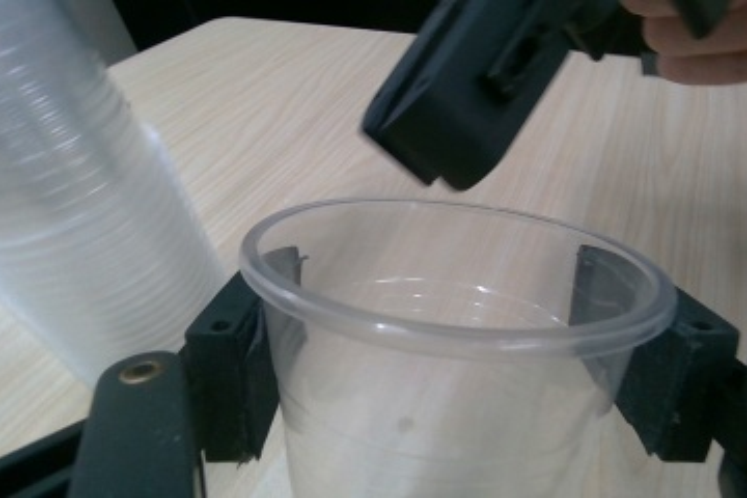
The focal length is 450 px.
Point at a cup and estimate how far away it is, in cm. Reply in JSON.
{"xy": [461, 314], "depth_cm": 12.9}
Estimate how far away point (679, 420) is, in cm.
7.2
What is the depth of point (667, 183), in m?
0.27
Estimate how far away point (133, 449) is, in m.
0.05
